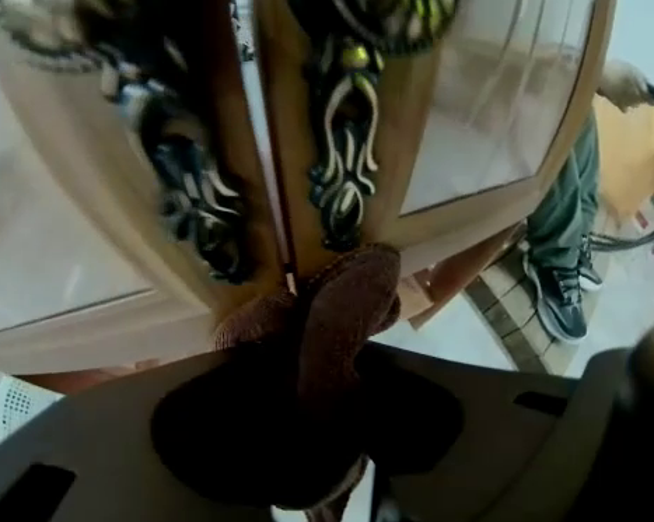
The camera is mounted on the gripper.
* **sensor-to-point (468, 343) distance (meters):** 0.494
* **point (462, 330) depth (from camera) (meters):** 0.507
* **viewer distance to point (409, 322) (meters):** 0.496
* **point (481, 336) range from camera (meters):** 0.502
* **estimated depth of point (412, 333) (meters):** 0.487
